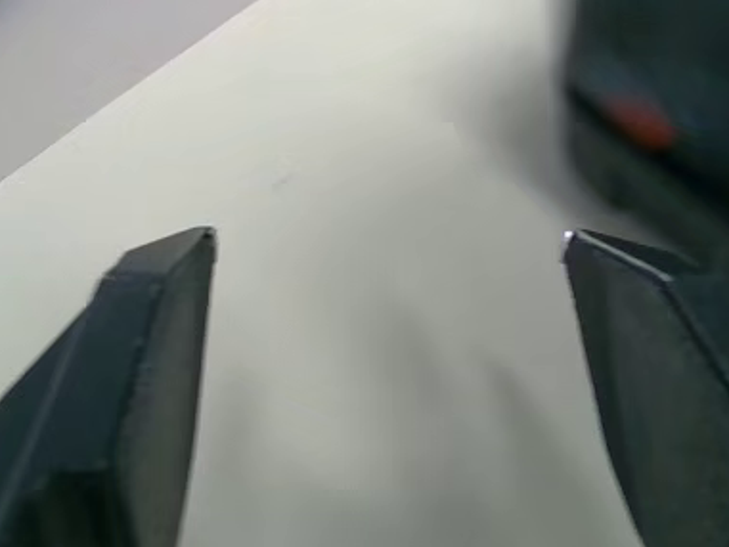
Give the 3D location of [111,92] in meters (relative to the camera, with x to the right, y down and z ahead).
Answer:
(-0.073, -0.052, 0.211)

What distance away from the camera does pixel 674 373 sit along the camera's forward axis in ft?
0.247

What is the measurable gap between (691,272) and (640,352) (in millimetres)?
10

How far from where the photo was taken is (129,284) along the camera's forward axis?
3.01 inches

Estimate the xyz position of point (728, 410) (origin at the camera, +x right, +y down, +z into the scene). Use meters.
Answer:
(0.031, 0.012, 0.067)

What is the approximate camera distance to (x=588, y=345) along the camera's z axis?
0.325 ft

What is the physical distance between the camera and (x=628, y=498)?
0.085m

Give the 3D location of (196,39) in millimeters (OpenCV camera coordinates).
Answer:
(-50, -70, 220)

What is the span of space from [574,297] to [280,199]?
8.4 cm

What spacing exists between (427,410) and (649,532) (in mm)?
53

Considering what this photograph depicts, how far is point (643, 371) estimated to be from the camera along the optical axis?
0.082m

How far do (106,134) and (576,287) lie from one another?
0.470ft

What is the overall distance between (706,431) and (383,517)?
6.0 cm

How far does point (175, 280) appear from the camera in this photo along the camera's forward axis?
0.259 ft

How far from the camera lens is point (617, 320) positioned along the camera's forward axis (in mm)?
90

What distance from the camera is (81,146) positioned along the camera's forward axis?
199mm

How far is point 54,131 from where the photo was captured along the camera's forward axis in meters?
0.205
